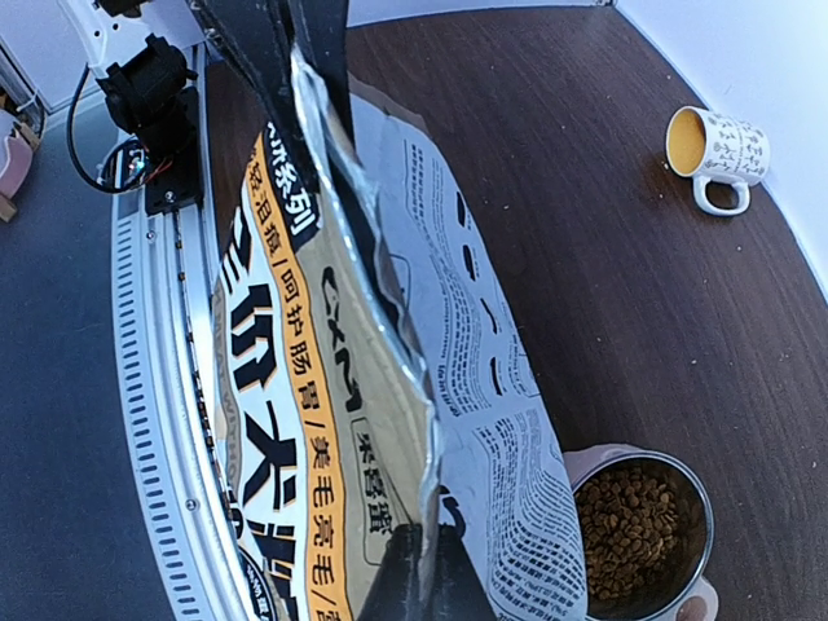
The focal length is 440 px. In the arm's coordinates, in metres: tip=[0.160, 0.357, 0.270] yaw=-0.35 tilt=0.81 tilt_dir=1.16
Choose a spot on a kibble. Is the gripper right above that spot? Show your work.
Kibble: at (630, 524)
Where the gripper would land: (405, 500)
Gap right in the picture ≈ 0.164 m
Gap up in the picture ≈ -0.029 m
Picture right, in the arm's axes = (cos(yaw), sin(yaw)) = (cos(-0.35), sin(-0.35)) = (0.939, -0.343)
Picture up, in the arm's axes = (-sin(yaw), cos(yaw)) = (0.343, 0.939)
Move = gap right * picture right + gap up * picture up = 0.164 * (0.939, -0.343) + (-0.029) * (0.343, 0.939) = (0.144, -0.083) m
Goal = tip + move = (0.160, 0.357) + (0.144, -0.083) = (0.304, 0.274) m
Length of the move = sqrt(0.144^2 + (-0.083)^2) = 0.166 m
Lined up (within 0.02 m)? 0.166 >= 0.02, so no
